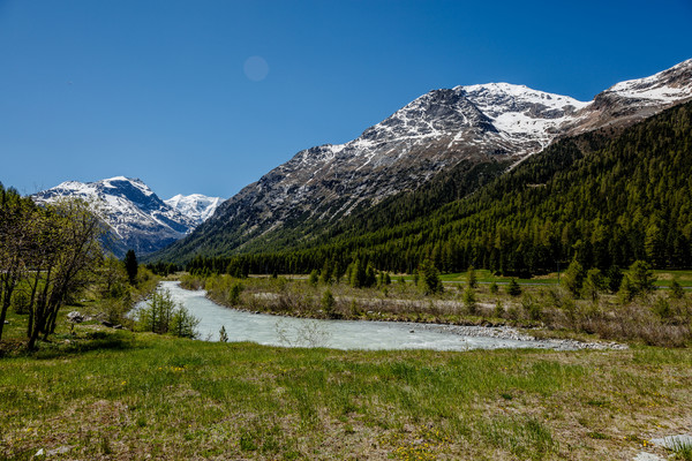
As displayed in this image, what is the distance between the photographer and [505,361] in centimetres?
1981

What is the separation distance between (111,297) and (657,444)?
52.7 m

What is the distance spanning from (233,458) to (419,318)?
53578 mm

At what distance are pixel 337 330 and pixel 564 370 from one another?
3706cm

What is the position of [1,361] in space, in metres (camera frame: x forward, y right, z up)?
(16.19, -18.46, -7.02)

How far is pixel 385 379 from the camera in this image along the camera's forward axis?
1559cm

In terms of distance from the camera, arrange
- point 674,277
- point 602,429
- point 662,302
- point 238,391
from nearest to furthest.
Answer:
point 602,429
point 238,391
point 662,302
point 674,277

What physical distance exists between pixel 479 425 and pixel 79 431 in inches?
498

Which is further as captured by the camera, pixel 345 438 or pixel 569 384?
pixel 569 384

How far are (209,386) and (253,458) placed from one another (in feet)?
21.9

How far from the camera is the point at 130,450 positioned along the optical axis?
847 cm

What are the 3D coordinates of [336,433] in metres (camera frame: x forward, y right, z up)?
(9.87, -0.32, -6.65)

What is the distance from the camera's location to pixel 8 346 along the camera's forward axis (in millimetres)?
19578

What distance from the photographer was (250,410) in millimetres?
11414

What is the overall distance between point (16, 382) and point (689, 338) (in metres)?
50.5

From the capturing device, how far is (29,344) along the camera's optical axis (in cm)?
1950

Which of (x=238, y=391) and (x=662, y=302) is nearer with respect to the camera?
(x=238, y=391)

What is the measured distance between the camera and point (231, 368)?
17.5 meters

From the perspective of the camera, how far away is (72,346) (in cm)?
2142

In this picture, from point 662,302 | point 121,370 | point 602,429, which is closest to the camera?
point 602,429

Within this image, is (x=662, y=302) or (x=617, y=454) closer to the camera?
(x=617, y=454)

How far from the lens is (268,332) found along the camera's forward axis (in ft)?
155

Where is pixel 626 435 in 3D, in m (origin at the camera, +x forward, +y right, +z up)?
(9.24, 8.60, -6.27)
